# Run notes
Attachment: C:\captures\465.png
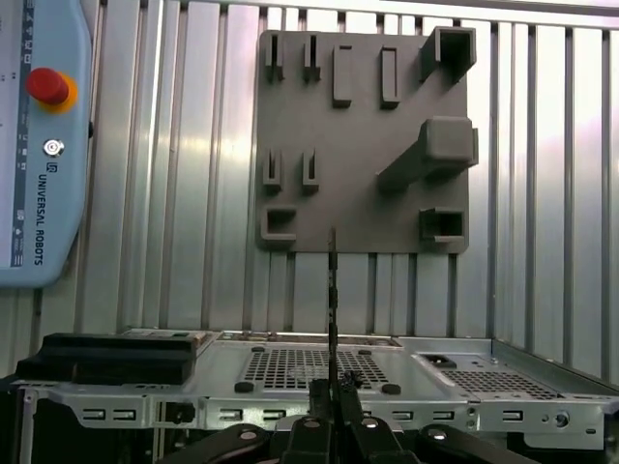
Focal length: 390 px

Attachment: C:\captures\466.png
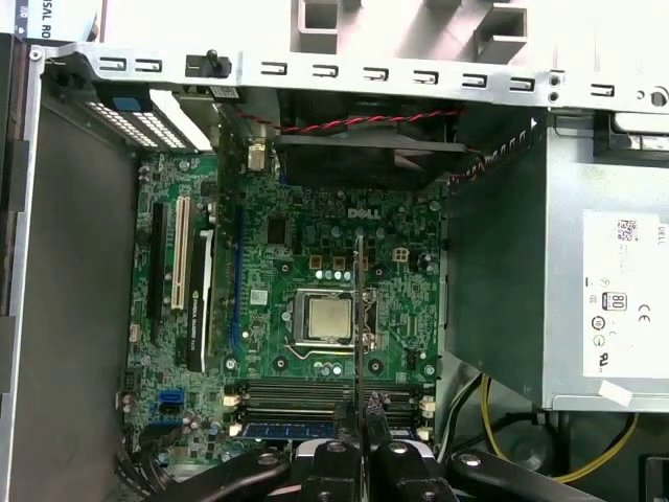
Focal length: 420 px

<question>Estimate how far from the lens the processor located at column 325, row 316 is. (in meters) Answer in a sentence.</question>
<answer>The camera is 0.324 meters from the processor located at column 325, row 316.</answer>
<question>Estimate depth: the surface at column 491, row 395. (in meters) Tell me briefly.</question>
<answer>I'd estimate 0.343 meters.</answer>
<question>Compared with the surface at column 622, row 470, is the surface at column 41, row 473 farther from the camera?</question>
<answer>nope</answer>
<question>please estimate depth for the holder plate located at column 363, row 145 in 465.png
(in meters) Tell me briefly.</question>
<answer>0.372 meters, roughly.</answer>
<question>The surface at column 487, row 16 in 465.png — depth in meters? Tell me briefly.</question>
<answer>0.392 meters from the camera.</answer>
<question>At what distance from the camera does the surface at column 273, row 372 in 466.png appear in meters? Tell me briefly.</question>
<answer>Looks like 0.326 meters.</answer>
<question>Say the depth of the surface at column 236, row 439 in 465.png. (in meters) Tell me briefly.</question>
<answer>It's about 0.104 meters away.</answer>
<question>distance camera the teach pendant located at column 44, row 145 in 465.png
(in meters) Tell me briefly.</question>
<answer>Close to 0.331 meters.</answer>
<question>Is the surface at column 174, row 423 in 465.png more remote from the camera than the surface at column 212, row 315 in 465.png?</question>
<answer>nope</answer>
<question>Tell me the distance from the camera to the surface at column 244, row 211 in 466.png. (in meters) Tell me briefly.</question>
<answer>It's roughly 0.328 meters from the lens.</answer>
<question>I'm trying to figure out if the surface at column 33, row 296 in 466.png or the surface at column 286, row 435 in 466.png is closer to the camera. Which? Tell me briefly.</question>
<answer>Should be the surface at column 33, row 296 in 466.png.</answer>
